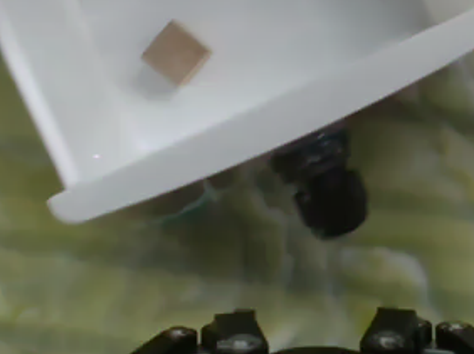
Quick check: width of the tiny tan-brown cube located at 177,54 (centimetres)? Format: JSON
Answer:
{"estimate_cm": 2.1}
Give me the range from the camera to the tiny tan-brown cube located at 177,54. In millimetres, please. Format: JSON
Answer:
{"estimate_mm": 322}
